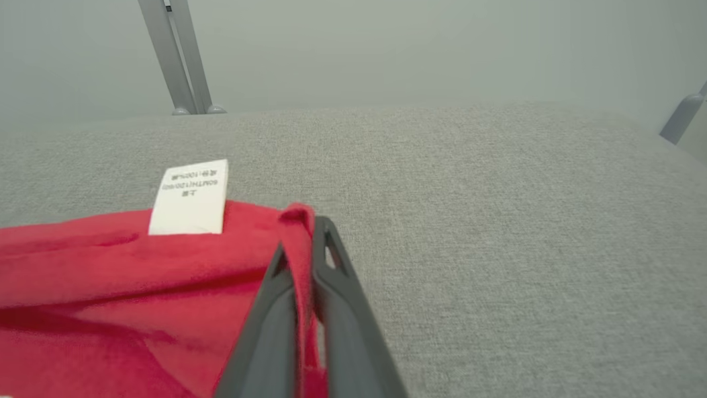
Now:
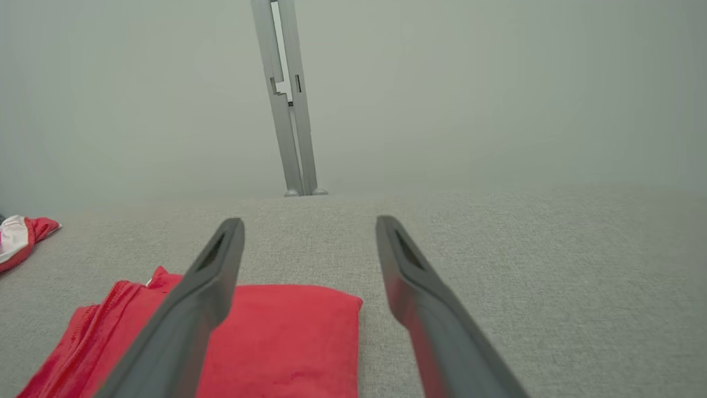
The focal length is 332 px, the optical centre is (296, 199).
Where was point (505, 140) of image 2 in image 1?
[427, 51]
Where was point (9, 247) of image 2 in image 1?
out of view
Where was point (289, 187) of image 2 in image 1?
[176, 105]
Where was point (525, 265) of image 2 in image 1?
[412, 218]
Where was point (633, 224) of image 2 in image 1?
[555, 157]
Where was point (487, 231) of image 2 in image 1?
[373, 167]
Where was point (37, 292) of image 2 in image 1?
out of view
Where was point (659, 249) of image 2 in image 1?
[585, 192]
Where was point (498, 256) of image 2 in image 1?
[379, 204]
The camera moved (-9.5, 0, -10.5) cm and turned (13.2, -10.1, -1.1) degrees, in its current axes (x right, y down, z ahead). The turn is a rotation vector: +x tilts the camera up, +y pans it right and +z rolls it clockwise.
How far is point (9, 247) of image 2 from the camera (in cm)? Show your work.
Same point in image 1: out of view, so can't triangulate
Depth: about 43.6 cm
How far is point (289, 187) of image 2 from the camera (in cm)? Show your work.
Same point in image 1: (176, 105)
Lens distortion: small
Without the rotation = (176, 105) rotated by (-13.2, 10.1, 1.1) degrees = (243, 185)
Parallax in x = 243 - 289 = -46 px
Pixels from centre = 243 - 296 = -53 px
Depth = (focal length * move right - pixels from centre * move ahead) / parallax = (332 * (-9.5) - (-53) * (-10.5)) / (-46) = (-3154 - 556.5) / (-46) = -3710.5 / (-46) = 80.7 cm
